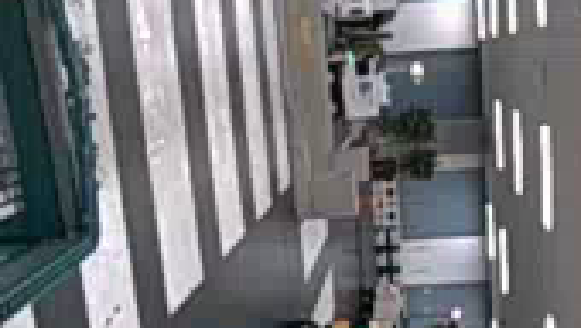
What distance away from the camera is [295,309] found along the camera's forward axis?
6287mm

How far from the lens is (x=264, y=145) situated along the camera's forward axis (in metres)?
5.455

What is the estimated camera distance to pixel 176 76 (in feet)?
11.758

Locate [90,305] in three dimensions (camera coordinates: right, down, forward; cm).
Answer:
(-65.5, 47.5, 252.1)

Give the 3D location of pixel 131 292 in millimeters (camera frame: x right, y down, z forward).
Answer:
(-594, 490, 2869)

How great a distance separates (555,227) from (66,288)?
6.658 m

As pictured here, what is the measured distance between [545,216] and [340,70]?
3.004 m

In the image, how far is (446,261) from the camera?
506.41 inches

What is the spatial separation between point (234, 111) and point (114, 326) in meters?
2.209

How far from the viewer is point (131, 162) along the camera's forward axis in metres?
2.970

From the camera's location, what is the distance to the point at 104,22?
2814 millimetres

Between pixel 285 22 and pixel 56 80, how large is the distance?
6.419 meters

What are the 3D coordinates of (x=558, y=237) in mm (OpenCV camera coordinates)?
(2941, 803, 7828)

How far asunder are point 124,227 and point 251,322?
6.687ft

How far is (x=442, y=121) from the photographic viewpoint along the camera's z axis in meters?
12.819

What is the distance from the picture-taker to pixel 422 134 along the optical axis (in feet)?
42.075

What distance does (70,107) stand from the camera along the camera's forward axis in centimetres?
47.5
